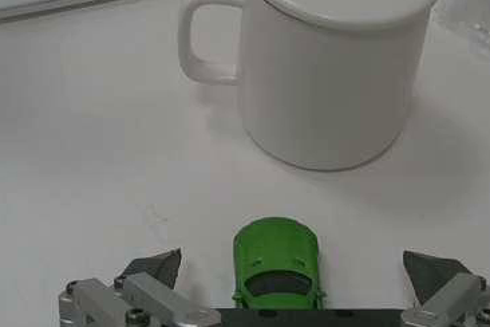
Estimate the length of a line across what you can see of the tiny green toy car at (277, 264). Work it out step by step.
Real size ≈ 3.5 cm
Endpoints: (234, 264), (319, 264)
Size in pixels = 319 − 234 = 85 px
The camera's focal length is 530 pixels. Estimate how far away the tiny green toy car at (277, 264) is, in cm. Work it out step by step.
Depth = focal length × real size ÷ size in pixels = 530 × 3.5 ÷ 85 = 21.8 cm
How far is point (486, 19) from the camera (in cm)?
34.6
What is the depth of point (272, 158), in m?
0.28
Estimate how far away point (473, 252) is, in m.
0.25
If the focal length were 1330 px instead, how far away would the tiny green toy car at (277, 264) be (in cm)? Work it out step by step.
Depth = focal length × real size ÷ size in pixels = 1330 × 3.5 ÷ 85 = 54.8 cm
